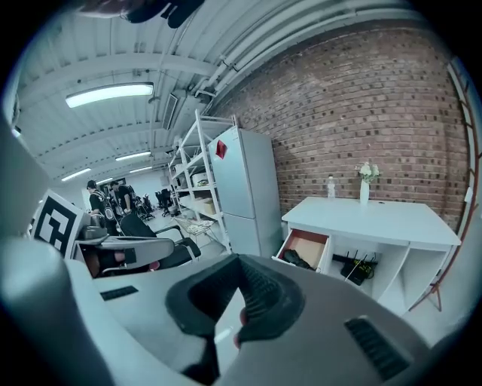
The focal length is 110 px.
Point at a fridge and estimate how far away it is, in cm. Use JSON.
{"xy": [243, 170], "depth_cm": 93.5}
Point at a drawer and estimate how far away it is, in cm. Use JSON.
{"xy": [312, 247], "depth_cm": 71.4}
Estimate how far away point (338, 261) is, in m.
0.901
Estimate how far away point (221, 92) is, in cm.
150.5
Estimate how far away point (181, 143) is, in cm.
178.9
